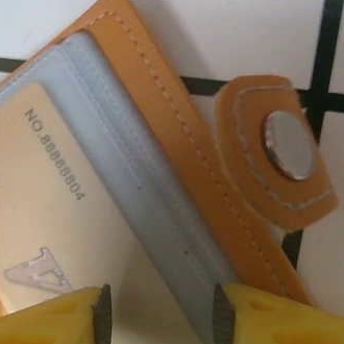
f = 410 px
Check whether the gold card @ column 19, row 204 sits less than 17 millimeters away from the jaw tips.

no

